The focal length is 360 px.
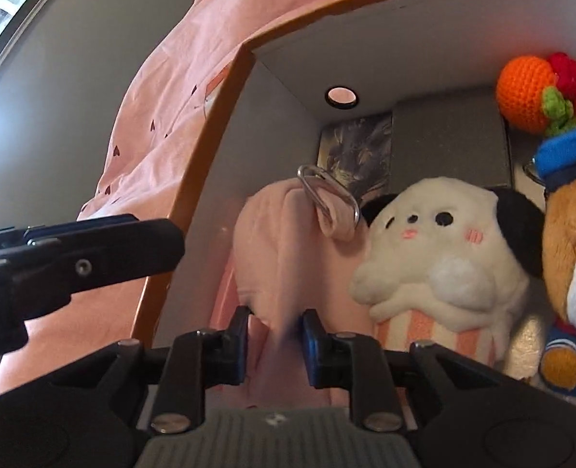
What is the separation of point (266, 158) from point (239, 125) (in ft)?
0.093

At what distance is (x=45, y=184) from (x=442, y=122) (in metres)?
1.311

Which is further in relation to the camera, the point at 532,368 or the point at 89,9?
the point at 89,9

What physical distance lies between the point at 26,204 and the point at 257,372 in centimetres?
129.6

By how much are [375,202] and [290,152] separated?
0.074 metres

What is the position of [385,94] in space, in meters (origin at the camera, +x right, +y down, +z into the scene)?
(0.062, -0.088, 0.212)

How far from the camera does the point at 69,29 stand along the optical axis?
1.054 metres

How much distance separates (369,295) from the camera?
0.147 meters

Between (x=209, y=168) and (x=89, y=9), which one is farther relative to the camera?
(x=89, y=9)

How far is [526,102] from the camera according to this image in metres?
0.140

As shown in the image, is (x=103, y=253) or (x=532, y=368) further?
(x=532, y=368)

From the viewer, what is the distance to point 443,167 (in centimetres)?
17.7

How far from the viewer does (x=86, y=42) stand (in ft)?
3.655

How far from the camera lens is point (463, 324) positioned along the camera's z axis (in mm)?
120

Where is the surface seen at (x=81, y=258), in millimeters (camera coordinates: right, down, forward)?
(-56, 7, 86)

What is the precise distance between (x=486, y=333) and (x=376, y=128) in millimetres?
151

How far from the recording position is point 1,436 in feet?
0.129

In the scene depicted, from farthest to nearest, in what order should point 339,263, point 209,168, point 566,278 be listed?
point 209,168, point 339,263, point 566,278

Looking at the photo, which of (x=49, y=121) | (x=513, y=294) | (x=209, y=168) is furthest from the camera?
(x=49, y=121)

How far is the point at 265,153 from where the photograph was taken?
0.704 feet

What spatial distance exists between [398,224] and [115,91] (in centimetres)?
142.9

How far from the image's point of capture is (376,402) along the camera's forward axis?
6.3cm

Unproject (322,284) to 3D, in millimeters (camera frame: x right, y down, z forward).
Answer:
(14, 21, 148)
